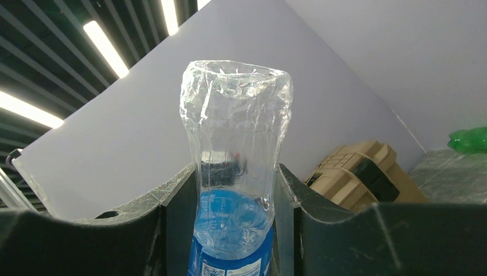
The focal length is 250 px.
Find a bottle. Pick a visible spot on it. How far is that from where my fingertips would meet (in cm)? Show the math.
Where the fingertips would meet: at (238, 168), depth ≈ 14.9 cm
Bottle: at (467, 142), depth ≈ 62.7 cm
Ahead = object depth − fingertip depth = 62.7 − 14.9 = 47.8 cm
Right of the fingertips ≈ 56.5 cm
Down from the fingertips ≈ -0.5 cm
Distance = √(ahead² + right² + down²) = √(47.8² + 56.5² + (-0.5)²) = 74.0 cm
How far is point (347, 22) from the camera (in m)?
0.732
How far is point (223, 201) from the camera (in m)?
0.115
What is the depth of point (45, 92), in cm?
246.4
